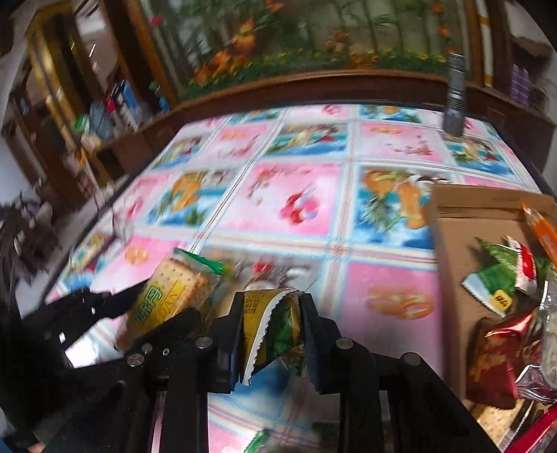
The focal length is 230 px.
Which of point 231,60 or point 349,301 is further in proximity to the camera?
point 231,60

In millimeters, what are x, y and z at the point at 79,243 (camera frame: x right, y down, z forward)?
(-390, 28, 321)

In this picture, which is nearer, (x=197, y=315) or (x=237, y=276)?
(x=197, y=315)

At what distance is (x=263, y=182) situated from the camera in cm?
28.7

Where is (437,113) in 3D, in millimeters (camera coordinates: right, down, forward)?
(334, -242, 351)

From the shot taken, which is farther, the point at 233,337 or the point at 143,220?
the point at 143,220

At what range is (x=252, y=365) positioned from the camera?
7.6cm

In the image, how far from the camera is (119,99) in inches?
48.15

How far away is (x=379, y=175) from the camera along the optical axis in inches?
9.89

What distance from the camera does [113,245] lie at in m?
0.281

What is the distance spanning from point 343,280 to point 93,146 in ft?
6.785

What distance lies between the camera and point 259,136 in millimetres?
408

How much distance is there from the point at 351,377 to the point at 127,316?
0.157m

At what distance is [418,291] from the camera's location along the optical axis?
0.477 ft

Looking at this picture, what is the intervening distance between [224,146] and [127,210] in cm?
21.8

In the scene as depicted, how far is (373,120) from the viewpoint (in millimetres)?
365

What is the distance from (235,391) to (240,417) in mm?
20
